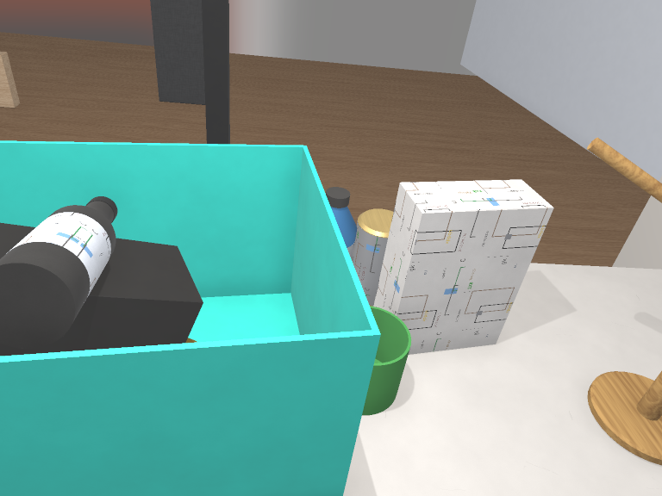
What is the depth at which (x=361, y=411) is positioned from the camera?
0.380 m

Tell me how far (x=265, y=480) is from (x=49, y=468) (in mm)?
160

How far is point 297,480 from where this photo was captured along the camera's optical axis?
0.420 metres

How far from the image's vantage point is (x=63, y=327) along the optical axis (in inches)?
12.73

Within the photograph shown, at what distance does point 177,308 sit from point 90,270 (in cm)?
13.2

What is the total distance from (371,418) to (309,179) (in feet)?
0.872

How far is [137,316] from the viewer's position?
46.6 centimetres

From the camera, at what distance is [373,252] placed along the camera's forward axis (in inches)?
24.94

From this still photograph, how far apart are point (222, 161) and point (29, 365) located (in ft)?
1.045

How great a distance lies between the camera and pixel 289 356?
0.328 meters

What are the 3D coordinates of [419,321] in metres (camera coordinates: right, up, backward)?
(0.104, -0.087, -0.590)

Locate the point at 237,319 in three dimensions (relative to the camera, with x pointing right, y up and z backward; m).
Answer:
(-0.119, -0.091, -0.636)

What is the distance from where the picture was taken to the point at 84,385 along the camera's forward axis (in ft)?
1.001

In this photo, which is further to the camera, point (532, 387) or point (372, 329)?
point (532, 387)

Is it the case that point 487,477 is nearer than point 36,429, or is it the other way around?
point 36,429

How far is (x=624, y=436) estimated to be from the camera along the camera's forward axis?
541 millimetres

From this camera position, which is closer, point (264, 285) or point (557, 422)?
point (557, 422)
